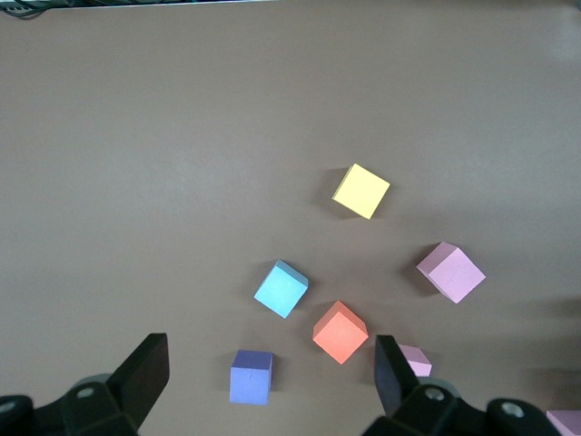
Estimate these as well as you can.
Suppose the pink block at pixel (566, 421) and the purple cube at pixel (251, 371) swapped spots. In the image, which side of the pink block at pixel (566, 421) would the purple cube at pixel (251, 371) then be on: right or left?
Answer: Right.
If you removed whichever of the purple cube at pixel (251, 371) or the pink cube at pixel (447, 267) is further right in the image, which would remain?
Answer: The purple cube.
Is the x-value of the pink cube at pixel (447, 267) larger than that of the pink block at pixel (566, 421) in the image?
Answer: No.
